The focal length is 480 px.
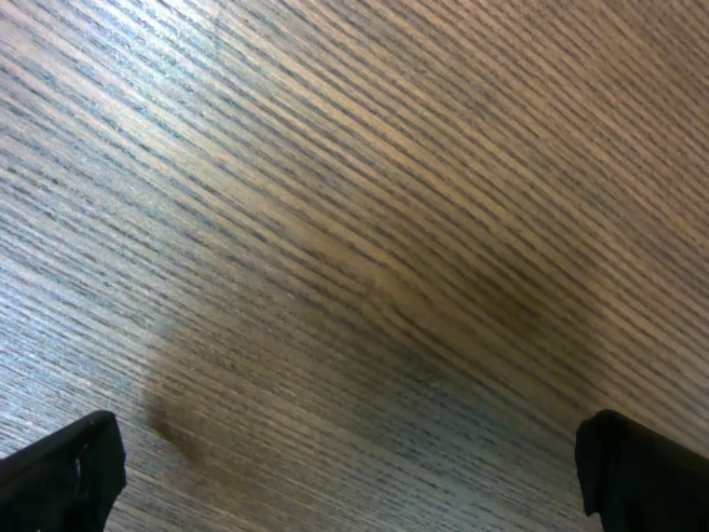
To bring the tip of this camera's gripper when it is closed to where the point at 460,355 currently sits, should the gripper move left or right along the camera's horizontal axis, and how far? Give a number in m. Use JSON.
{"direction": "right", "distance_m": 0.025}

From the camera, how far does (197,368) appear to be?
0.11 m

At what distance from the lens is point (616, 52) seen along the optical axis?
0.353 feet

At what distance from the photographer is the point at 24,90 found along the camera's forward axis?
0.10 m

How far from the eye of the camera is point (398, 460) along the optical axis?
0.383ft

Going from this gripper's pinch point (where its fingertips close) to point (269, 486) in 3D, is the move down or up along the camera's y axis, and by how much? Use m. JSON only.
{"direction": "down", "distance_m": 0.019}

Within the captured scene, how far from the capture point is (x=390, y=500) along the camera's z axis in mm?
118

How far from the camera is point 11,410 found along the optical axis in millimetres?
106

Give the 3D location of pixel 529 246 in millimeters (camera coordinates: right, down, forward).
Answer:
(41, -5, 112)

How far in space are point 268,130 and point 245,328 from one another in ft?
0.14

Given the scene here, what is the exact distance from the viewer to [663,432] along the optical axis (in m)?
0.12

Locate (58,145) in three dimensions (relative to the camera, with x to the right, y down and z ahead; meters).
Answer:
(-0.062, -0.025, 0.100)

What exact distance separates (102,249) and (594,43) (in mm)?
118

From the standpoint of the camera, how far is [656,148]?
0.366 feet

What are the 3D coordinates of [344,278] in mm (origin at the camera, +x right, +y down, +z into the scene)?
(-2, 3, 109)

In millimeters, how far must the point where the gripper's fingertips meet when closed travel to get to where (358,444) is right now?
22

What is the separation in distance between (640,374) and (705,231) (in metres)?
0.04

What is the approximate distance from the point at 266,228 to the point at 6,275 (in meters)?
0.06

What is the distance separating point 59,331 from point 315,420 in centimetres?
6.0

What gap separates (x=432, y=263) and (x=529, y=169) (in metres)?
0.03

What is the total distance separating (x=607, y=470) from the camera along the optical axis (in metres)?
0.09

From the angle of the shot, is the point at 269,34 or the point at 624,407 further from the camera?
the point at 624,407

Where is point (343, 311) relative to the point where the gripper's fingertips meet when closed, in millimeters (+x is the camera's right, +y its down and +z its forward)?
(-3, -24, 15)
